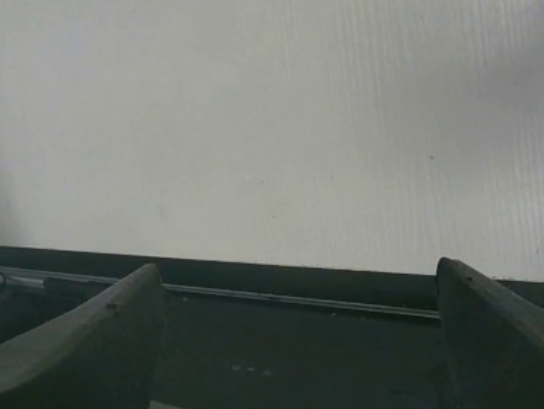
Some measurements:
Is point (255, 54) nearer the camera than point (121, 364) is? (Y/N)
N
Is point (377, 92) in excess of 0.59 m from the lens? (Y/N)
N
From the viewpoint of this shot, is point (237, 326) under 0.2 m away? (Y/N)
N
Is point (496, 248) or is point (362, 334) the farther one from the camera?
point (362, 334)
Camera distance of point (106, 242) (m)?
0.556
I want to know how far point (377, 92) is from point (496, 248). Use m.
0.125
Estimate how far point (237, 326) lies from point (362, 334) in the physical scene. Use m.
0.120
